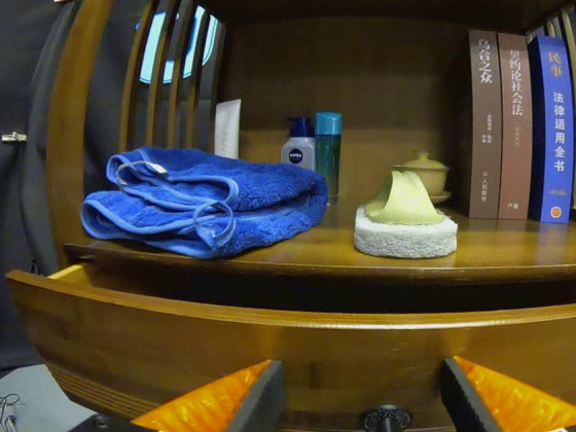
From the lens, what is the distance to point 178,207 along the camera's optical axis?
0.776ft

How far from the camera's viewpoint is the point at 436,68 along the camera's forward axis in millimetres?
474

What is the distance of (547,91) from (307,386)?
40.5 cm

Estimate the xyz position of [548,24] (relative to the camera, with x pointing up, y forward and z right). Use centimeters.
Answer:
(36.4, 32.3, 37.6)

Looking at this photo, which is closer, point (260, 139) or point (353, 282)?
point (353, 282)

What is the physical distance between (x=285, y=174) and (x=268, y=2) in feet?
1.24

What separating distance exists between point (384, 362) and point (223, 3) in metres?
0.58

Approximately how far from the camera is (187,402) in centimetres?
10.2

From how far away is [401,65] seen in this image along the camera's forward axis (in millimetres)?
488

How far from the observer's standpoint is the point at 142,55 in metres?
0.33

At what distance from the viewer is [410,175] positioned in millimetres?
249

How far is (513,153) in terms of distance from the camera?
317mm

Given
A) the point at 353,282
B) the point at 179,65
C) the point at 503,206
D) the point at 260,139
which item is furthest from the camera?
the point at 260,139

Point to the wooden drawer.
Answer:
(360, 340)

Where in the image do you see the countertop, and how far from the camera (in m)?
(523, 248), 0.207 m

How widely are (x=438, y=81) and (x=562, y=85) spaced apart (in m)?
0.23

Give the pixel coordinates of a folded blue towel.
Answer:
(205, 203)

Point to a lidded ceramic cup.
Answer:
(425, 171)

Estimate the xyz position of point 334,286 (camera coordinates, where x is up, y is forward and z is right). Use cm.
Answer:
(-5.3, 21.5, 3.0)

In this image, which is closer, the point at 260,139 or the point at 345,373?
the point at 345,373

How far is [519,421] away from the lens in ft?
0.22
